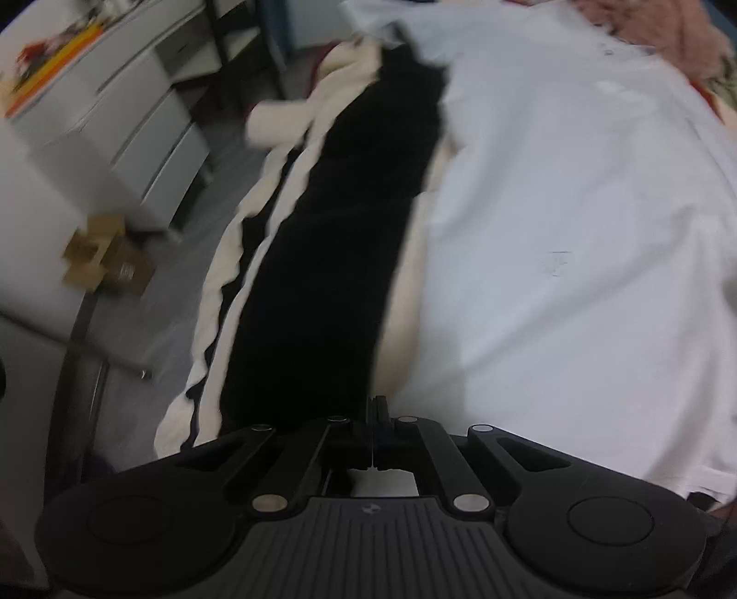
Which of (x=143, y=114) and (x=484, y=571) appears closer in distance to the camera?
(x=484, y=571)

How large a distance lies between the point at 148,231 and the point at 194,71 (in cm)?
64.2

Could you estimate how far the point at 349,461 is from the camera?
9.7cm

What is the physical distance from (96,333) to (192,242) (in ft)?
1.819

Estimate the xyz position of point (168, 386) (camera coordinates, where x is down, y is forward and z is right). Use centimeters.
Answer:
(21.1, 94.7, -65.0)

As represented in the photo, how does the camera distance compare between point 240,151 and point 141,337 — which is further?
point 240,151

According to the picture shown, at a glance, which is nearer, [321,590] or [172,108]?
[321,590]

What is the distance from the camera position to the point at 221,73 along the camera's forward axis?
34.95 inches

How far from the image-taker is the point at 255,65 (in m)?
1.410

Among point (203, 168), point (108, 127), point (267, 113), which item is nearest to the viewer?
point (267, 113)

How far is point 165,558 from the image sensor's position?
0.128 ft

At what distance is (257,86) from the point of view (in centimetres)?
142.9

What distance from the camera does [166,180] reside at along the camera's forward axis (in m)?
0.927

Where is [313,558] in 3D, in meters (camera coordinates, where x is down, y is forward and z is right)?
(0.039, 0.046, -0.010)

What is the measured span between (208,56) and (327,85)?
3.638 feet

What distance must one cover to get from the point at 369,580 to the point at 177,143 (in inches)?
49.93

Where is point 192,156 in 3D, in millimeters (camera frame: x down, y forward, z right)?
(-591, 1015, -648)

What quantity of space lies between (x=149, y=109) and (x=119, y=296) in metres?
0.722

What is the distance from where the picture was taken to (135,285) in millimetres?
1038

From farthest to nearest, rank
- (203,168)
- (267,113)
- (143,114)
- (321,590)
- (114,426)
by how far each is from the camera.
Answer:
(203,168) → (114,426) → (143,114) → (267,113) → (321,590)

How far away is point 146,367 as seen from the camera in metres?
0.974

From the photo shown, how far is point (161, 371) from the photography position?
965 millimetres

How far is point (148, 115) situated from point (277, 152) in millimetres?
802
